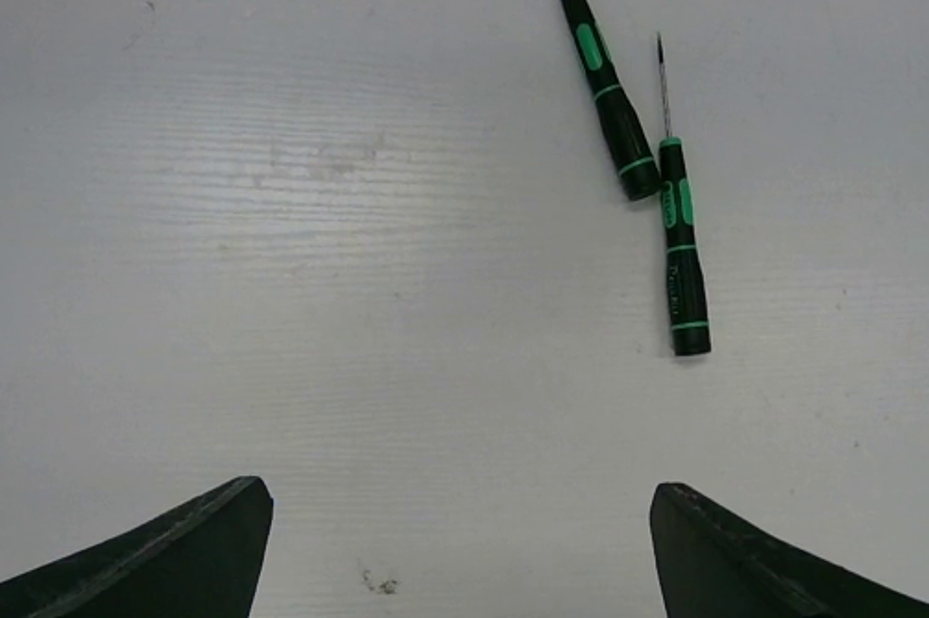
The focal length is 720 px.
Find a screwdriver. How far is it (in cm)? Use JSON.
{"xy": [684, 272], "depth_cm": 31.9}
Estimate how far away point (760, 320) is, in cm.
33.6
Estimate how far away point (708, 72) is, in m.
0.327
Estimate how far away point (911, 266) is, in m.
0.343
